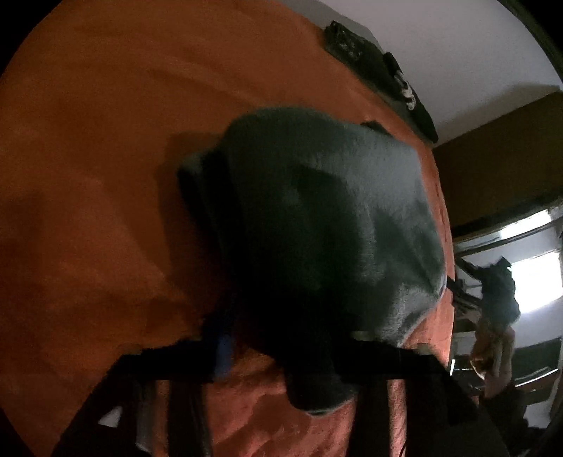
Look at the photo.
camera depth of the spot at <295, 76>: 28.0 centimetres
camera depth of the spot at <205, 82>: 18.8 centimetres
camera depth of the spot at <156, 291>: 13.1 centimetres
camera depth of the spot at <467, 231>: 77.5 centimetres
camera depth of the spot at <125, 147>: 13.3 centimetres
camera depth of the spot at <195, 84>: 18.1 centimetres
